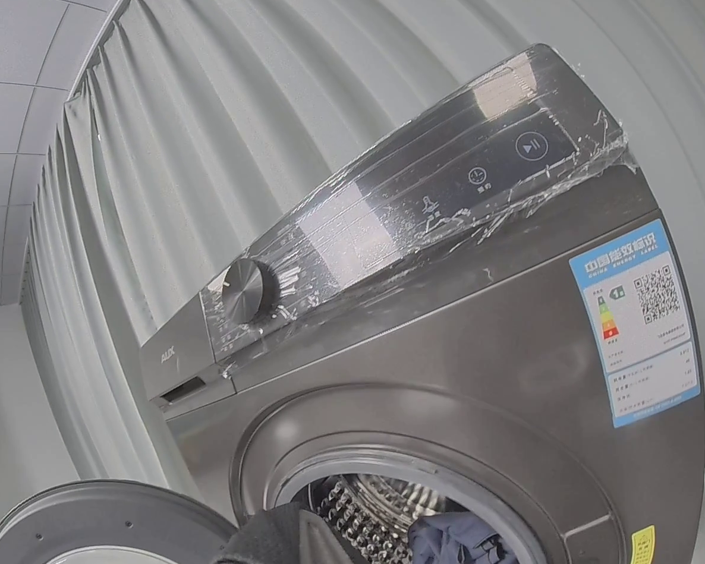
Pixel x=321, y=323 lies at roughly 10 inches from the camera.
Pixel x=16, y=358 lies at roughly 93 inches from the camera.
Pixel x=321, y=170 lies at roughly 35 inches from the camera.
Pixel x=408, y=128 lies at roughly 8 inches from the camera.
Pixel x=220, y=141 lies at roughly 38 inches from the camera.
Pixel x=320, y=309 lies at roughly 9 inches from the camera.
